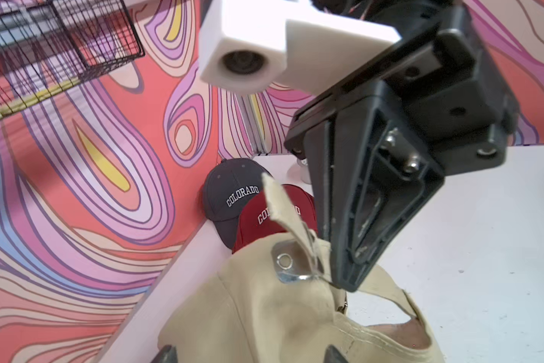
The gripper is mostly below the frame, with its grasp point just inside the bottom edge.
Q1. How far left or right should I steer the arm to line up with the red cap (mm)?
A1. 5 millimeters right

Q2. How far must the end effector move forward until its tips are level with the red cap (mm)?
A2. Approx. 352 millimeters

